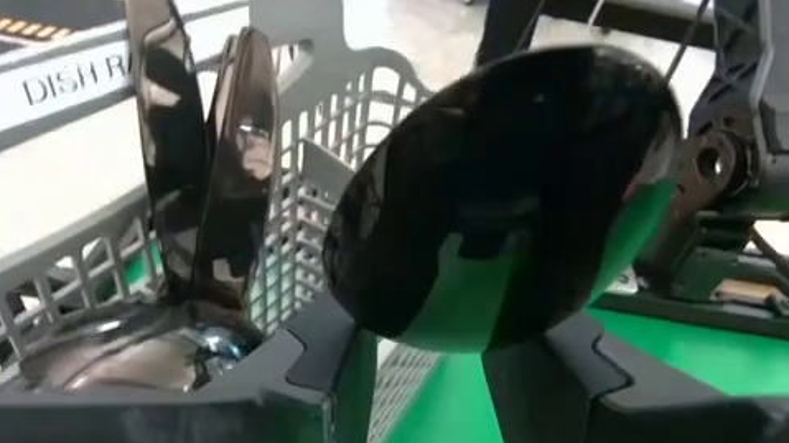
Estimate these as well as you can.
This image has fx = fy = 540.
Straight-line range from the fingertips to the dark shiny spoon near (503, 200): 0.051 m.
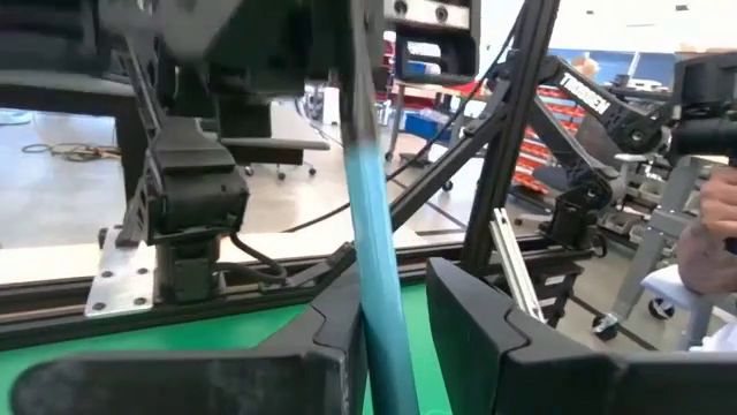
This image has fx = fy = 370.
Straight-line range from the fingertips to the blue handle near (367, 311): 0.035 m.
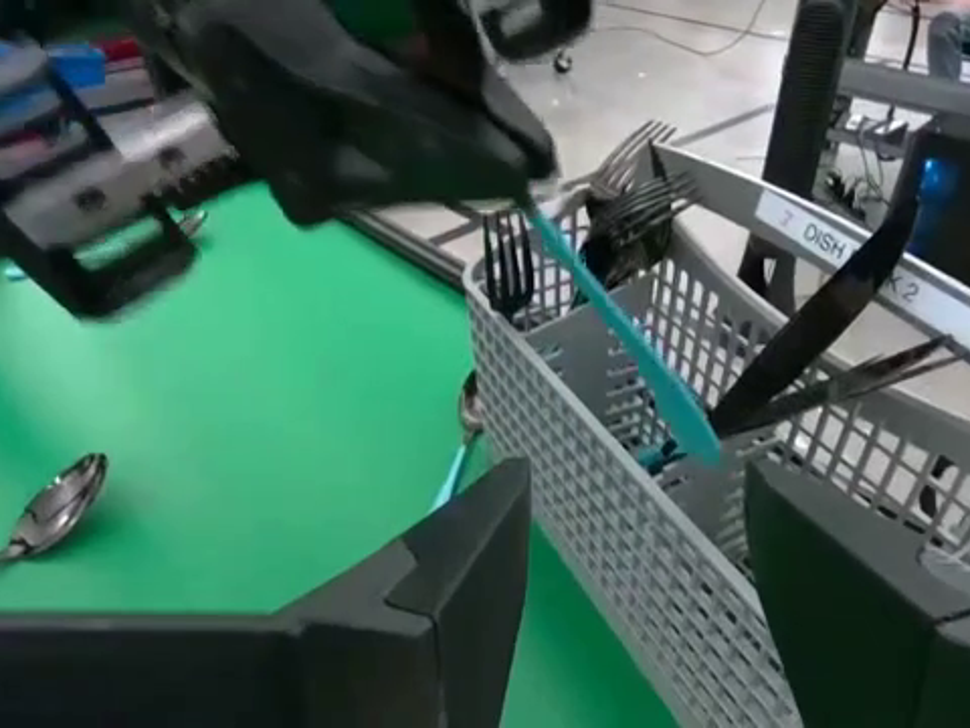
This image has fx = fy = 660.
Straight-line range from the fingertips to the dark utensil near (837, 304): 0.148 m.
